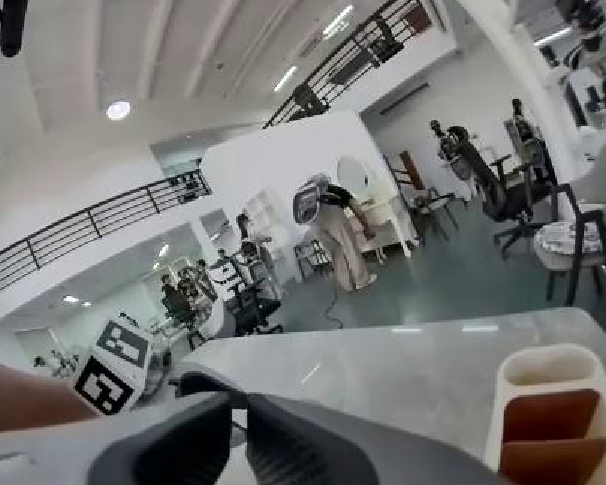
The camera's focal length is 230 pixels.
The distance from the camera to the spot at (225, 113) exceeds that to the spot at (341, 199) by 4.45 meters.
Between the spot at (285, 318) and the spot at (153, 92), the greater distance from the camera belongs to the spot at (153, 92).
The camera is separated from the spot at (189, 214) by 5.29 meters.
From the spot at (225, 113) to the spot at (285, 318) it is 7.25 meters.
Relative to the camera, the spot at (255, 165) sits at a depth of 4.61 meters.
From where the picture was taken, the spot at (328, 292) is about 3.21 meters away.
